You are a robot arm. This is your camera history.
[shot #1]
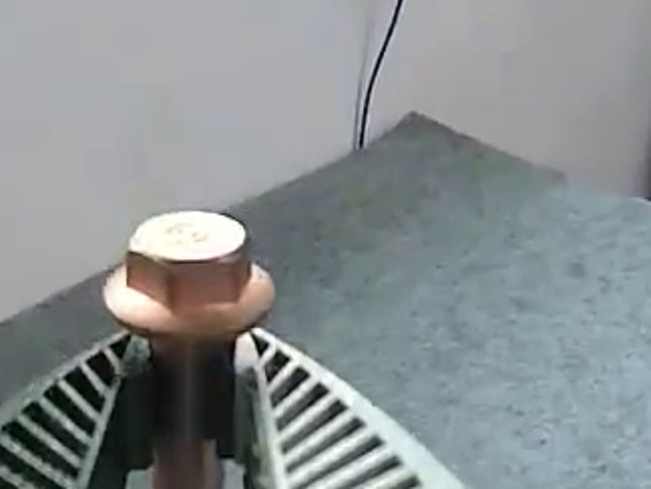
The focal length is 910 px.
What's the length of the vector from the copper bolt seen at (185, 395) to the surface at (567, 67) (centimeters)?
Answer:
91.0 centimetres
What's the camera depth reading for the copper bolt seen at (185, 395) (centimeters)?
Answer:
12.0 centimetres
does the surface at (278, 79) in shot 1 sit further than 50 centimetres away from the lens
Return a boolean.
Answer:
True
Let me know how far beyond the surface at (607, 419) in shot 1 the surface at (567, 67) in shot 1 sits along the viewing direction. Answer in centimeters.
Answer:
47.6 centimetres
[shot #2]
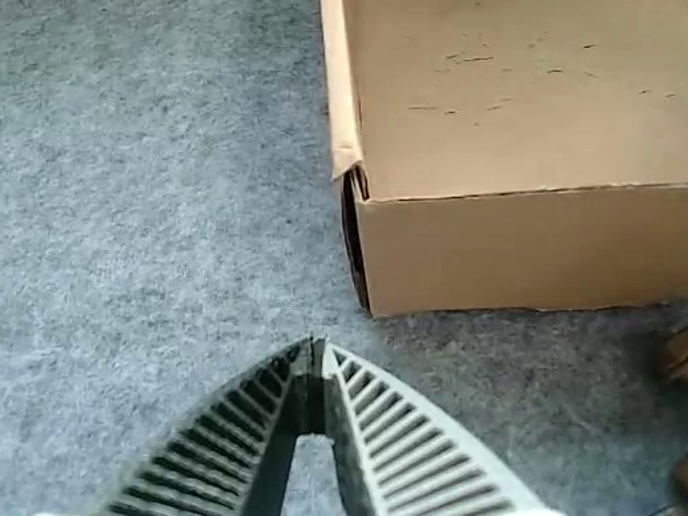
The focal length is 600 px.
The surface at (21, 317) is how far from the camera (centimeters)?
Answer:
18.0 centimetres
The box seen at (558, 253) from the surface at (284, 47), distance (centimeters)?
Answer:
14.7 centimetres
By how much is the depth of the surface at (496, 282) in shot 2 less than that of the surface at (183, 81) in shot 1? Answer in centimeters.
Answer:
41.8 centimetres
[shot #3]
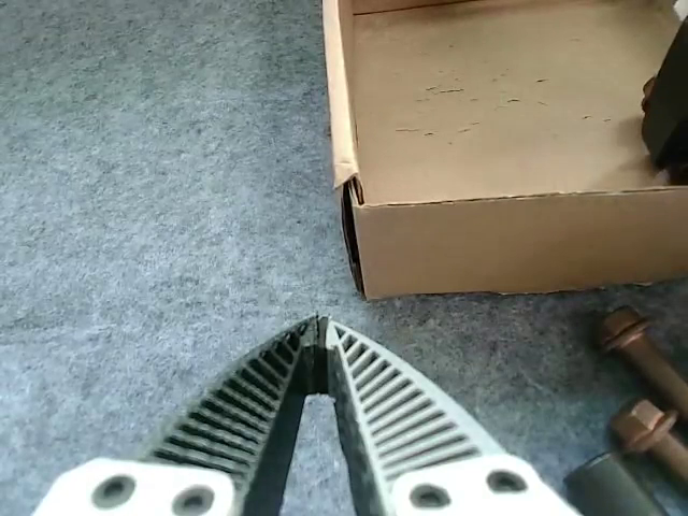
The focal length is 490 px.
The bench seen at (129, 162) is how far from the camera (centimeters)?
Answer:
21.7 centimetres
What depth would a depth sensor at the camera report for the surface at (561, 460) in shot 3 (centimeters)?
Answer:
14.1 centimetres
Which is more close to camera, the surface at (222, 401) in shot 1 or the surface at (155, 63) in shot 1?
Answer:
The surface at (222, 401) in shot 1
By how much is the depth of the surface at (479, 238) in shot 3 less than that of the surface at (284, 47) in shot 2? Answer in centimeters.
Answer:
10.2 centimetres
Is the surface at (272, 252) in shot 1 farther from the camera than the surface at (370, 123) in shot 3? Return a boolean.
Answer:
True
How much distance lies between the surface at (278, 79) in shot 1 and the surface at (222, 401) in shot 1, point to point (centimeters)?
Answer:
53.6 centimetres
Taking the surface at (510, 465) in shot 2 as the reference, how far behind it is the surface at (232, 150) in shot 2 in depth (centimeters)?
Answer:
6.1 centimetres
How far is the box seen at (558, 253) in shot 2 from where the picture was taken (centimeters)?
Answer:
13.8 centimetres
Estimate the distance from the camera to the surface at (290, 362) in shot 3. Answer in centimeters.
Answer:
11.4 centimetres
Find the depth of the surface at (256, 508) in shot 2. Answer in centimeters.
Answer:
9.0 centimetres
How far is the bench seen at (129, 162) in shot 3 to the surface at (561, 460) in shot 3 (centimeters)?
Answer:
20.1 centimetres
